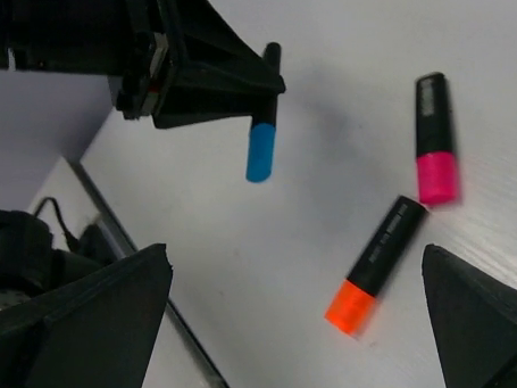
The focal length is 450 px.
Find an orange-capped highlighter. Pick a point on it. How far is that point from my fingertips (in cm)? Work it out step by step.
Where the fingertips would meet: pixel (294, 256), depth ≈ 14.9 cm
Orange-capped highlighter: pixel (349, 311), depth ≈ 30.8 cm
Forward = object depth − fingertip depth = 30.8 − 14.9 = 15.9 cm
Right of the fingertips ≈ 3.1 cm
Down from the fingertips ≈ 5.8 cm
Straight-line distance = √(forward² + right² + down²) = √(15.9² + 3.1² + 5.8²) = 17.2 cm
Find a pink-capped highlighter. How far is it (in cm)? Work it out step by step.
Position in the image: (436, 167)
Opposite edges: (416, 141), (452, 138)
Size in the image = √((452 − 416)² + (141 − 138)²) = 36 px
True size ≈ 2.5 cm
Distance from the camera = focal length × true size ÷ size in the image = 450 × 2.5 ÷ 36 = 31.2 cm
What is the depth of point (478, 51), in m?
0.337
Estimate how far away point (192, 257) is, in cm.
44.7
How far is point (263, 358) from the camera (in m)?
0.354
